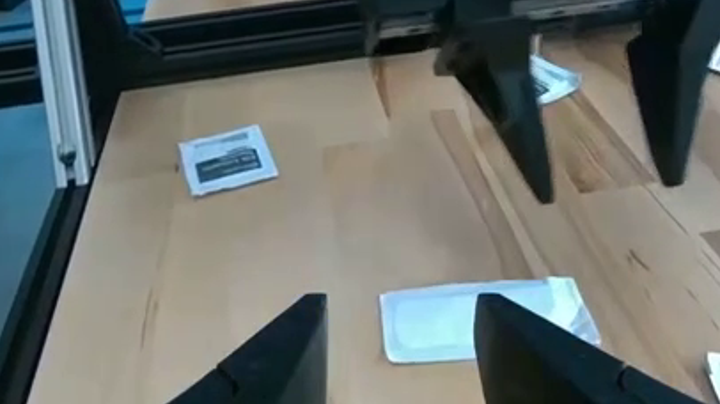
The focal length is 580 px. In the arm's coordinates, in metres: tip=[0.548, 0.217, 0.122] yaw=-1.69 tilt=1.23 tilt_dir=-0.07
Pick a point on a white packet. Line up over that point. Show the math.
White packet: pixel (428, 314)
Where the gripper would land: below the picture
Offset right in the picture ≈ 0.006 m
Offset up in the picture ≈ 0.094 m
Picture right, in the arm's axes = (cos(yaw), sin(yaw)) = (cos(-1.69), sin(-1.69)) = (-0.119, -0.993)
Picture up, in the arm's axes = (-sin(yaw), cos(yaw)) = (0.993, -0.119)
Move = offset right × picture right + offset up × picture up = 0.006 × (-0.119, -0.993) + 0.094 × (0.993, -0.119) = (0.093, -0.017) m
Goal = tip + move = (0.548, 0.217) + (0.093, -0.017) = (0.641, 0.200) m
Distance to move = √(0.093² + (-0.017)²) = 0.095 m
Lined up before the move (within 0.02 m)? 0.095 ≥ 0.02, so no
